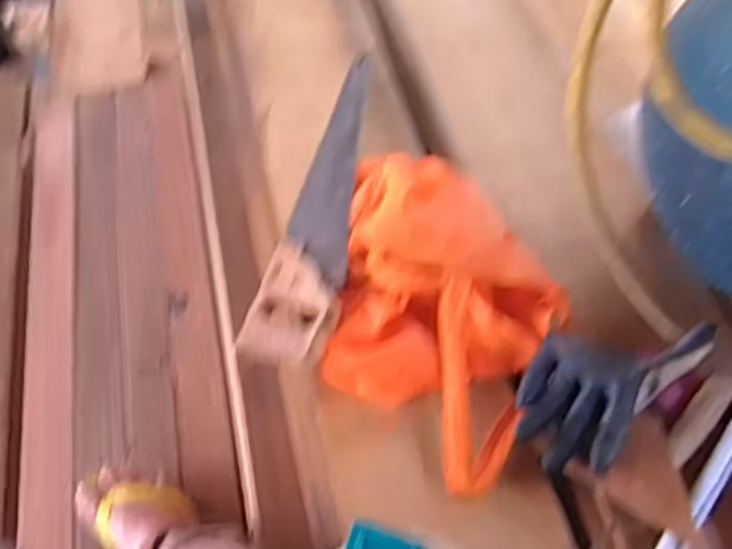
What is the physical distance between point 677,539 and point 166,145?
1.07 m

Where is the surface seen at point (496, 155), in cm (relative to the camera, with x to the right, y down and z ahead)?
(15.8, -14.4, 92.1)

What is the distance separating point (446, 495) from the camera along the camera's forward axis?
0.67m

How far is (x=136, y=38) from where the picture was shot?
165.5 centimetres

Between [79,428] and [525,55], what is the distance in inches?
31.38

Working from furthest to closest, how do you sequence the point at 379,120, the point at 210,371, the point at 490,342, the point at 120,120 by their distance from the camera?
the point at 120,120
the point at 210,371
the point at 379,120
the point at 490,342

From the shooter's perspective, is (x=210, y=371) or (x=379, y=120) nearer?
(x=379, y=120)

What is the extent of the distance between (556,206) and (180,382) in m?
0.58

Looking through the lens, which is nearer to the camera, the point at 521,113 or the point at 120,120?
the point at 521,113

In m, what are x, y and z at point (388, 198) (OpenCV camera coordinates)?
(0.023, -0.079, 0.791)

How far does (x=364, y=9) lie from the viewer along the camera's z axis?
1.12m

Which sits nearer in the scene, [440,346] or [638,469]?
[638,469]

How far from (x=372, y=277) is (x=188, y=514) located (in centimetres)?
40.0

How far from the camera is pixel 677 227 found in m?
0.69

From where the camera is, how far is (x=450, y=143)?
37.28 inches

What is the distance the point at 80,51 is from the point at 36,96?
158 mm

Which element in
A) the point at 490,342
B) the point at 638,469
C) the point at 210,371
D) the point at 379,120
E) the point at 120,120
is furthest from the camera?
the point at 120,120

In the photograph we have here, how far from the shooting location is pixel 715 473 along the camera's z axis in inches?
25.03

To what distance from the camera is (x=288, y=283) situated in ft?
2.56

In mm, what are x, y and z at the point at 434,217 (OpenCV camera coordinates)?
(68, -57, 760)

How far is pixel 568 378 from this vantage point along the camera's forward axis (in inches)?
26.69

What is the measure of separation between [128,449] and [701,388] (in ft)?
2.39

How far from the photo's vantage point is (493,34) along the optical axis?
1.06 meters
